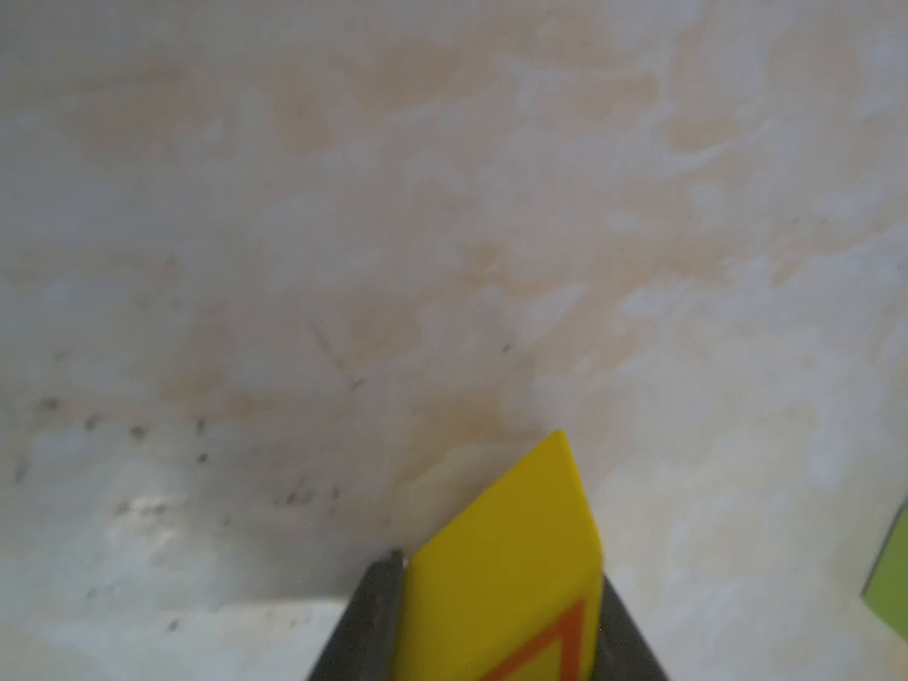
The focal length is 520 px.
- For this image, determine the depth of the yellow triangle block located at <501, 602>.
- The camera is separated from the yellow triangle block located at <501, 602> by 7.1 centimetres.
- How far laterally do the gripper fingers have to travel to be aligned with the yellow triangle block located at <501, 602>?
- The sideways correction needed to align the end effector with the yellow triangle block located at <501, 602> is 0.4 centimetres right.
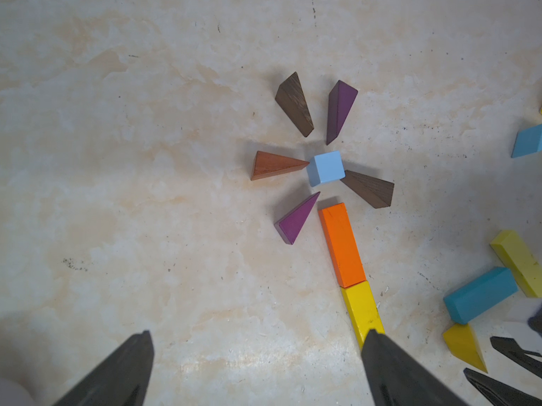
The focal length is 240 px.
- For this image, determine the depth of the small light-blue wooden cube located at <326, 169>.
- The camera is separated from the small light-blue wooden cube located at <326, 169> by 25.9 centimetres.
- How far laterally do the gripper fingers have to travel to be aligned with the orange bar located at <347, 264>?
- The sideways correction needed to align the end effector with the orange bar is 11.0 centimetres right.
